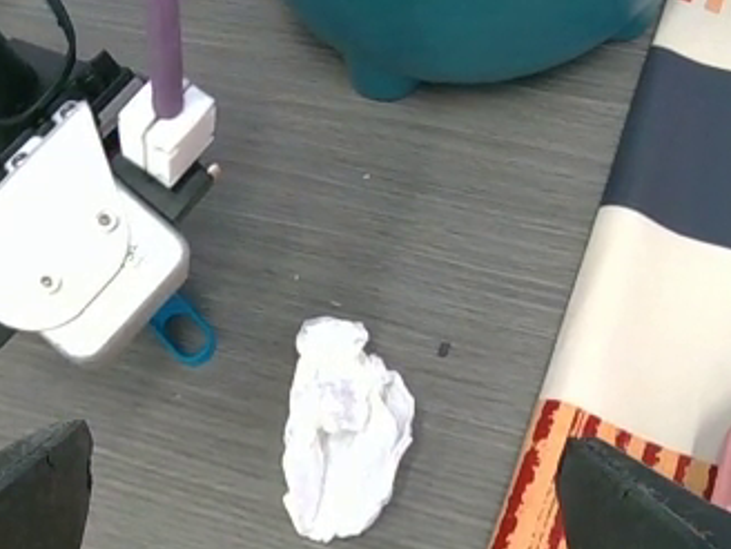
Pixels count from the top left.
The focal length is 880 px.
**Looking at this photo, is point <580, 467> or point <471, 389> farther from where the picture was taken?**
point <471, 389>

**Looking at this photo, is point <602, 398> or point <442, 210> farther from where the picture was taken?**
point <442, 210>

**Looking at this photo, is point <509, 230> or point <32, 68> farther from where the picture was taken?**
point <509, 230>

